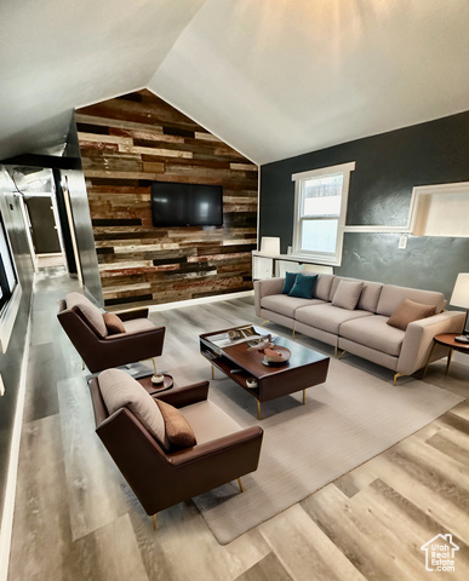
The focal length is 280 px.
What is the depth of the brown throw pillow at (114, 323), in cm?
293.0
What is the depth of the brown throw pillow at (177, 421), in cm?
137.5
